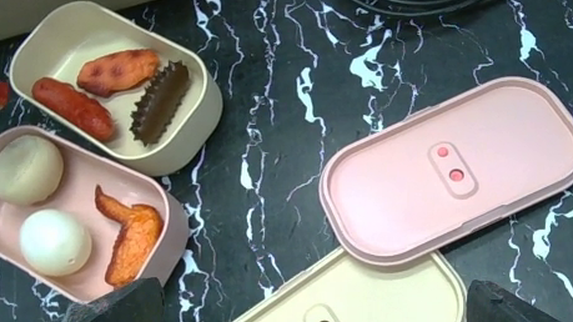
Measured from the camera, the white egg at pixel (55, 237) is 0.390 m away.
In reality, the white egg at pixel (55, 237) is 0.049 m wide.
